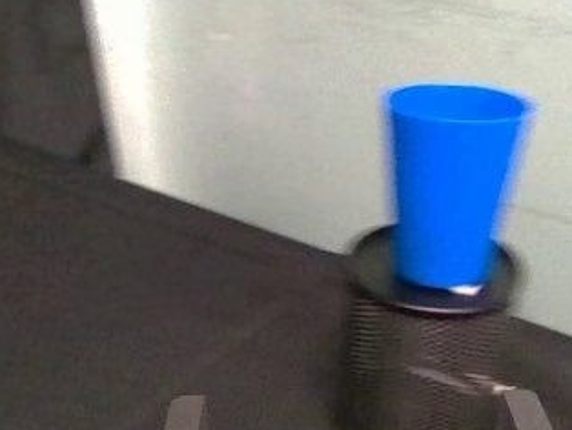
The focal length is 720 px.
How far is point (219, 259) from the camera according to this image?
54.1 cm

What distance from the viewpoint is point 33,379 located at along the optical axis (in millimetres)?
416

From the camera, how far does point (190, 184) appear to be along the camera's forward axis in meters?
1.060

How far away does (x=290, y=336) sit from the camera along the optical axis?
455 mm

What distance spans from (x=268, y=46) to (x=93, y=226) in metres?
0.380

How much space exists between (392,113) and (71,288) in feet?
0.965

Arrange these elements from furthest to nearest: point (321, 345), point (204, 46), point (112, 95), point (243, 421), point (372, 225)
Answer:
point (112, 95) > point (204, 46) > point (372, 225) > point (321, 345) > point (243, 421)

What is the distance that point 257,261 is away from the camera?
541 mm

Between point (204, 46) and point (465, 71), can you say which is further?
point (204, 46)

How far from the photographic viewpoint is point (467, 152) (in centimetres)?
28.7

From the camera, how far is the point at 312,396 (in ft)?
1.328

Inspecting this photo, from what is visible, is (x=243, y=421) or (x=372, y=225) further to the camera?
(x=372, y=225)

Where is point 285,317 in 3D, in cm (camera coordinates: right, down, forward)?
(0.0, 6.7, 47.3)

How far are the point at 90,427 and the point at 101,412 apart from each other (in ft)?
0.038

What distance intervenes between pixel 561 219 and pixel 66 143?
622mm

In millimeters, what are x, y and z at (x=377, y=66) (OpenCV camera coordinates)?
(101, -163, 781)

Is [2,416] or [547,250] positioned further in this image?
[547,250]

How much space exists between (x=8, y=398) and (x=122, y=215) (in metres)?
0.230

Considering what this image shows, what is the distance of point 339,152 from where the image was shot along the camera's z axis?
2.816 feet

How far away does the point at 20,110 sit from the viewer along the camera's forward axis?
91.7cm

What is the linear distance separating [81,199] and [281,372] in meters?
0.297

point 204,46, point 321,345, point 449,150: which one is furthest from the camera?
point 204,46

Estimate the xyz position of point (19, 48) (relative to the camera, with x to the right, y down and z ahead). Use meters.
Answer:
(-0.334, -0.209, 0.893)
